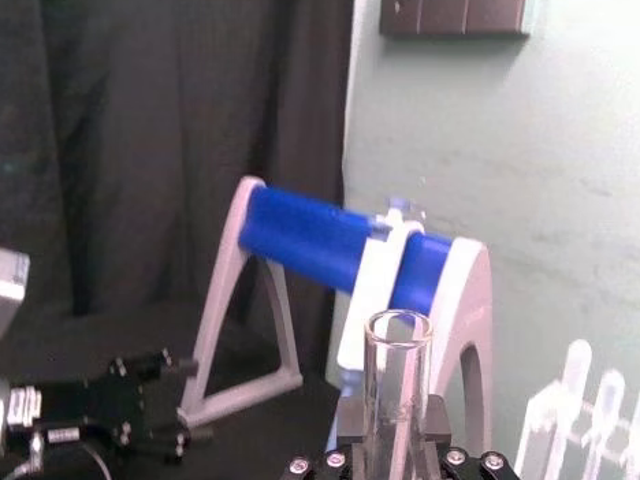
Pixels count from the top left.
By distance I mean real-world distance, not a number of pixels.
point-to-point distance pixel (438, 44)–pixel (241, 369) ... 581 mm
range to pixel (438, 44) ... 849 mm
depth at pixel (294, 99) ... 949 mm
spatial distance pixel (160, 6) to pixel (183, 320) ... 472 mm
pixel (596, 294) camera range ... 720 mm
